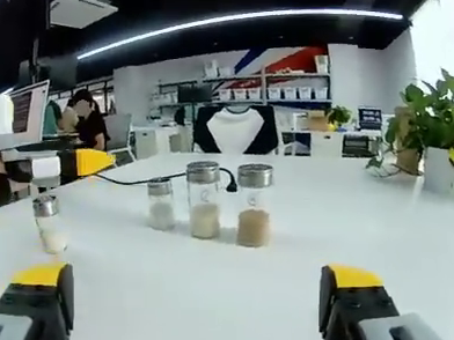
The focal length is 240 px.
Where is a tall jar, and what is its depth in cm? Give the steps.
Location: (203, 174)
Edges: (202, 161), (205, 238)
Apparent size = √((205 − 202)² + (238 − 161)²) = 77 px
True size ≈ 12.9 cm
Distance = focal length × true size / apparent size = 240 × 12.9 / 77 = 40.2 cm
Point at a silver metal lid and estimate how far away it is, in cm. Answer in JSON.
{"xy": [254, 176], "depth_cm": 34.0}
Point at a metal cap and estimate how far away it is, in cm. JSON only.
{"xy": [45, 205], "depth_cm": 31.7}
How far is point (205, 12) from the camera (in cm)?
360.0
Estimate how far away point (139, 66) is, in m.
5.517
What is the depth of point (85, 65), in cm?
520.6
